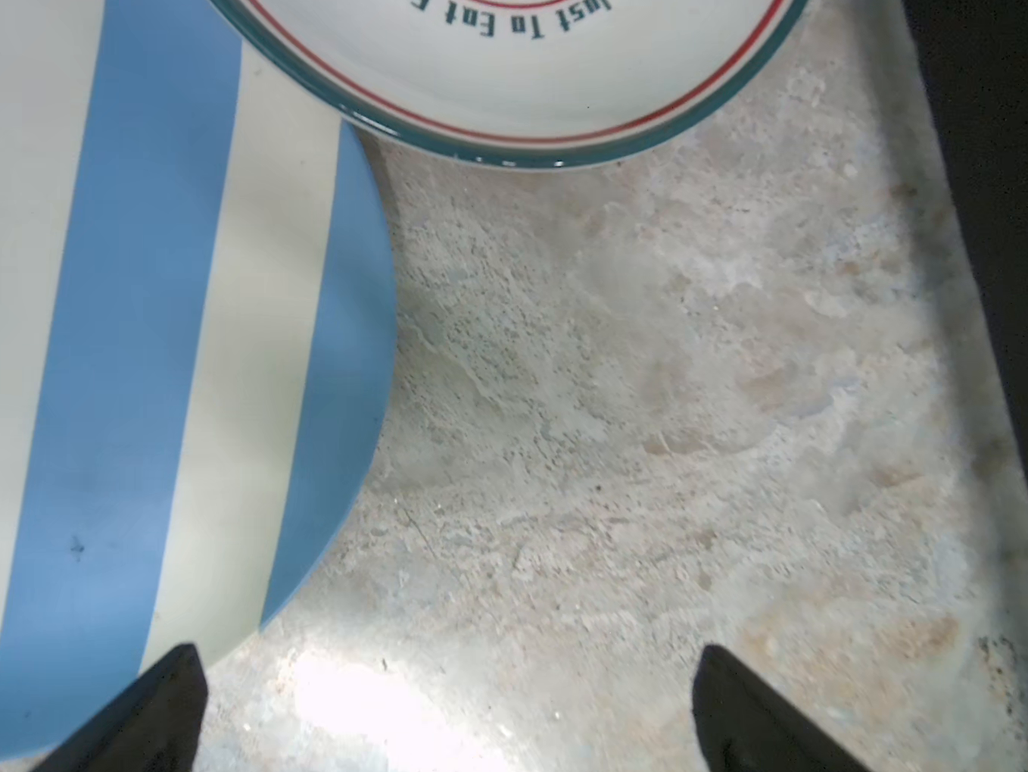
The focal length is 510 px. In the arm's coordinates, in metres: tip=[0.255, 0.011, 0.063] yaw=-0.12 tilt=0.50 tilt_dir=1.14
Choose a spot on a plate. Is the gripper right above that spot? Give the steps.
Plate: pixel (66, 327)
Spot straight below the gripper: (412, 563)
Offset right in the image ≈ -0.090 m
Offset up in the image ≈ 0.064 m
Image right, in the arm's axes = (cos(yaw), sin(yaw)) = (cos(-0.12), sin(-0.12)) = (0.993, -0.120)
Image up, in the arm's axes = (-sin(yaw), cos(yaw)) = (0.120, 0.993)
Move = offset right · image right + offset up · image up = -0.090 · (0.993, -0.120) + 0.064 · (0.120, 0.993) = (-0.082, 0.074) m
Target = tip + move = (0.255, 0.011) + (-0.082, 0.074) = (0.173, 0.085) m
Distance to move = √((-0.082)² + 0.074²) = 0.110 m
Lined up (within 0.02 m)? 0.110 ≥ 0.02, so no
